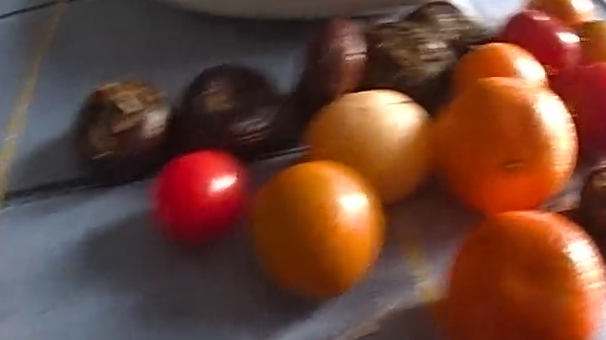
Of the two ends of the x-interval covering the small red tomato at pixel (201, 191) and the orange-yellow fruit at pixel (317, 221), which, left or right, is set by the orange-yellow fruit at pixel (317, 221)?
right
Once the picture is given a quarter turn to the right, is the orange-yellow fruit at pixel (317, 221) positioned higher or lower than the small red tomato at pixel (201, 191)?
lower
